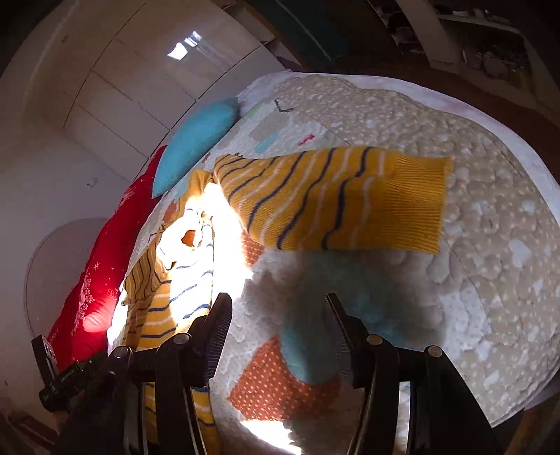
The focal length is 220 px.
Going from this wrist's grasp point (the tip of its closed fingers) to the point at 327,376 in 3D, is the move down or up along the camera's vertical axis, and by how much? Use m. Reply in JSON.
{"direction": "down", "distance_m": 0.047}

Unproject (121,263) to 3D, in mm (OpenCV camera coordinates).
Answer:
(-615, 88, 693)

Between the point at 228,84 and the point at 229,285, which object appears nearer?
the point at 229,285

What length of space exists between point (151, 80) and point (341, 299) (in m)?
2.378

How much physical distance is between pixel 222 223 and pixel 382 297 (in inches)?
8.90

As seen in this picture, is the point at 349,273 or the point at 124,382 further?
the point at 349,273

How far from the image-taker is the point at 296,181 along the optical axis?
0.682 feet

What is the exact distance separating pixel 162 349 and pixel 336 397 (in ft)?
0.330

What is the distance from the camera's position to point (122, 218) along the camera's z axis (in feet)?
2.547

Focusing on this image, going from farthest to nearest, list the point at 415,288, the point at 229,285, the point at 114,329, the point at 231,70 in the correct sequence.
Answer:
the point at 231,70 → the point at 114,329 → the point at 229,285 → the point at 415,288

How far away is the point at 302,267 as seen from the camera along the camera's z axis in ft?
0.536

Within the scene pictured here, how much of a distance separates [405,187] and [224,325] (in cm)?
14.0

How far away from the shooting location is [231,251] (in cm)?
23.9

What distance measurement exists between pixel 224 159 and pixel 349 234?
253 millimetres

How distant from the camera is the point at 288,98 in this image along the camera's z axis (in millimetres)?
377

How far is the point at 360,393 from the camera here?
93mm

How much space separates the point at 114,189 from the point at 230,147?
2.203 m

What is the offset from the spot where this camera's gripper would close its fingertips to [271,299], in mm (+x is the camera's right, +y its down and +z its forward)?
(-5, 11, 39)

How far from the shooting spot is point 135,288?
0.398 m

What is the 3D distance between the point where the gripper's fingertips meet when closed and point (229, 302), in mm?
31

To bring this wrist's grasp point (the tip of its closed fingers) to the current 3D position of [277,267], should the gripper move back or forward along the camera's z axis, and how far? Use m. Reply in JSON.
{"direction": "forward", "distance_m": 0.051}

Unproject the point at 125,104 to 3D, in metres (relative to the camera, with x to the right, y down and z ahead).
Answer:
(-1.545, -1.403, 1.455)

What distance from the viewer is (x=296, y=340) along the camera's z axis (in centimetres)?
13.7

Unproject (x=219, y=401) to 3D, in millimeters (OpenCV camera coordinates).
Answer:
(-51, 145, 149)

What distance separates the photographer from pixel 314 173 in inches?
7.86

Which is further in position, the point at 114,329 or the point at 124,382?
the point at 114,329

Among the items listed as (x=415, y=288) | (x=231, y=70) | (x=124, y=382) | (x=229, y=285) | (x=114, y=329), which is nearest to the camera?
(x=124, y=382)
